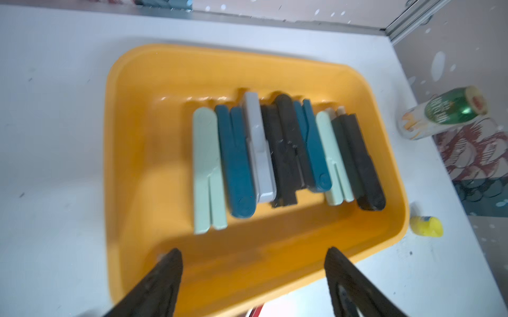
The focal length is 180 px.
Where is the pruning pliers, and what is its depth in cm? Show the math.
Location: (236, 162)
Endpoints: (228, 109), (244, 218)
Size in pixels = sqrt((244 - 228)**2 + (218 - 109)**2) = 110 px
Actual size ~ 13.3 cm
Depth = focal length * actual size / size in pixels = 180 * 13.3 / 110 = 21.8 cm
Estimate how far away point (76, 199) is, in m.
0.19
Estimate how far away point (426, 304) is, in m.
0.31
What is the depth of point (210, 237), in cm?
22.0
